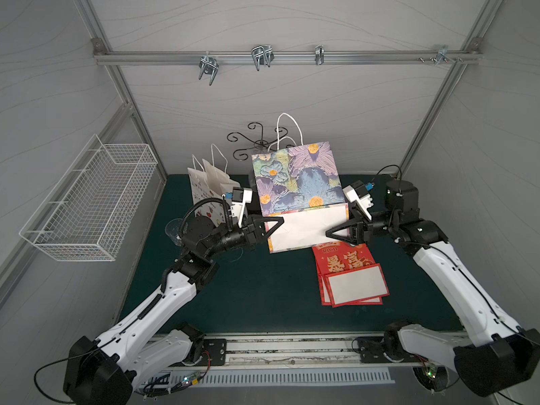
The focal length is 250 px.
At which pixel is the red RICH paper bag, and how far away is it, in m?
(324, 284), 0.874 m
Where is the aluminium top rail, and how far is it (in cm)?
(278, 56), 80.1 cm
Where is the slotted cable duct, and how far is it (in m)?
(178, 377), 0.712 m
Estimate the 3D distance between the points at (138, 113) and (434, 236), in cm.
107.6
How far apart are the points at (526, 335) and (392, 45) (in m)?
0.837
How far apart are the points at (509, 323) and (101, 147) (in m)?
1.055
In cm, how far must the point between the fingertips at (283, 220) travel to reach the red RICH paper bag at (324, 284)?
38.7
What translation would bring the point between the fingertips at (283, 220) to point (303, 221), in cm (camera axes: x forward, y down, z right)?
-0.3, 0.2, 5.0
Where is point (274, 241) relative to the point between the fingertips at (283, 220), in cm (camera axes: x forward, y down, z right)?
0.5, 5.2, -2.1
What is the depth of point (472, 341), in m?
0.429
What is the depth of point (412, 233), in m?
0.523
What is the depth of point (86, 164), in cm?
71.2
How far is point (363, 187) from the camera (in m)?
0.564
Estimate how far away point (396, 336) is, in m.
0.659
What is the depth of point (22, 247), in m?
0.539
